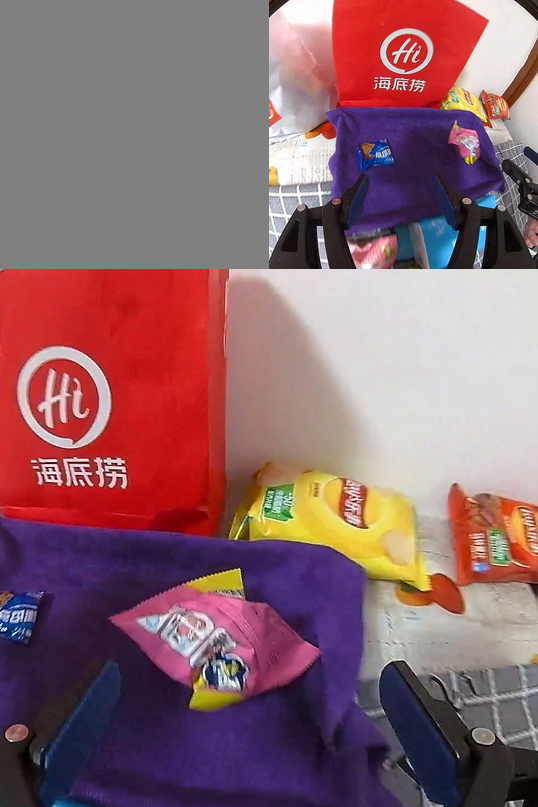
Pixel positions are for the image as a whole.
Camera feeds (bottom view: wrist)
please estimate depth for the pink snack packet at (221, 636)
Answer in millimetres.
It's 194 millimetres away.
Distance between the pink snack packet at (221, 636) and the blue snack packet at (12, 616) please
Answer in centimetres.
Around 18.0 centimetres, point to point.
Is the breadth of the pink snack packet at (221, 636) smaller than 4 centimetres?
No.
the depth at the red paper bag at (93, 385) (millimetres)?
About 195 millimetres.
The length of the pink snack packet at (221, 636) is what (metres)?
I'd say 0.120 metres.
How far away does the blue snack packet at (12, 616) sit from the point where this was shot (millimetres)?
Depth: 228 millimetres.
